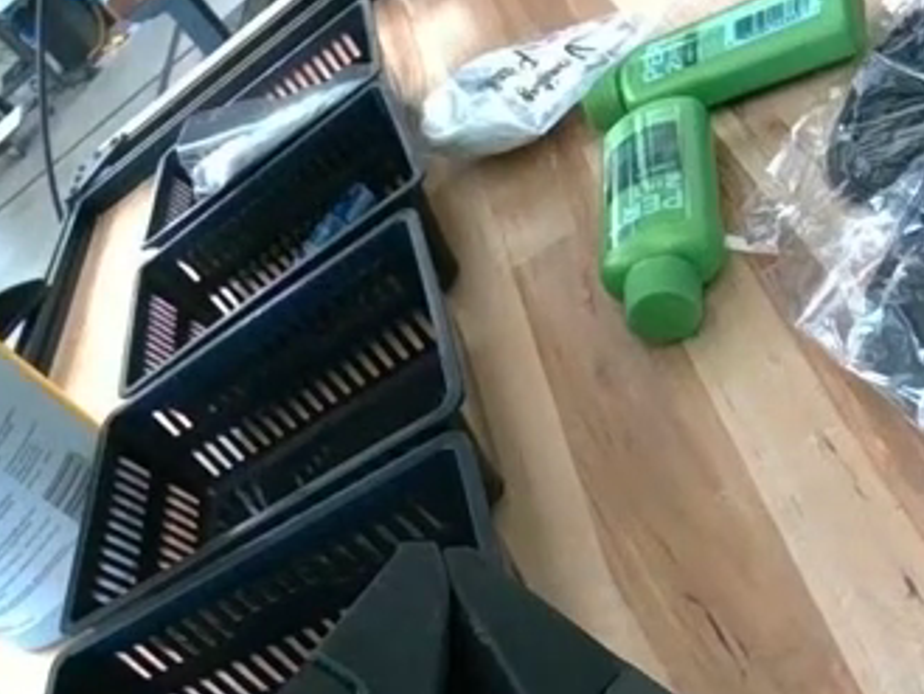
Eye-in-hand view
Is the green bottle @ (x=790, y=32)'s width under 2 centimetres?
No
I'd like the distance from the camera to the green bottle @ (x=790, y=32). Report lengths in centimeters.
Approximately 30.6 centimetres
